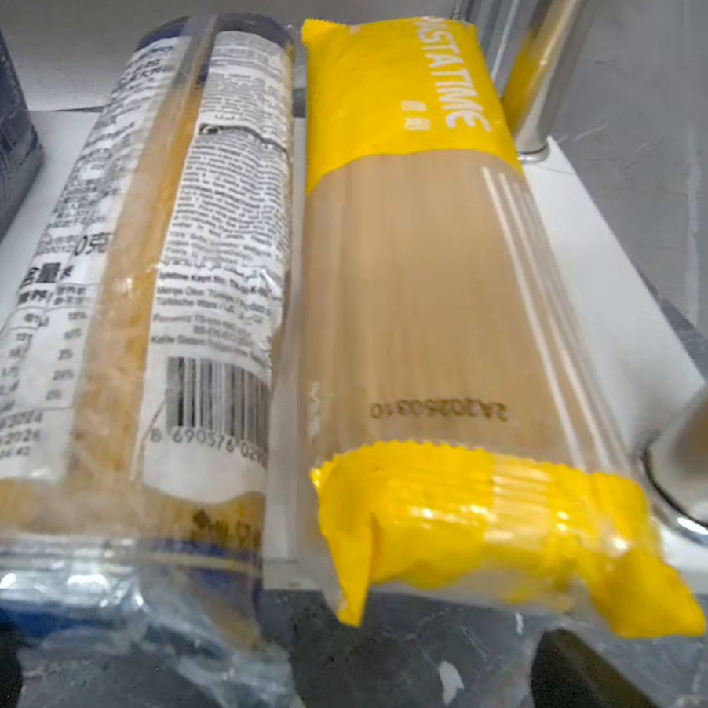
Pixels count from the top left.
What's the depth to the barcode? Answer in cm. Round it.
~11 cm
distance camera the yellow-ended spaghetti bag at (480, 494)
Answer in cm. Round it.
~9 cm
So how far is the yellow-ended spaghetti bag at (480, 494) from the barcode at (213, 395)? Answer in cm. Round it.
~6 cm
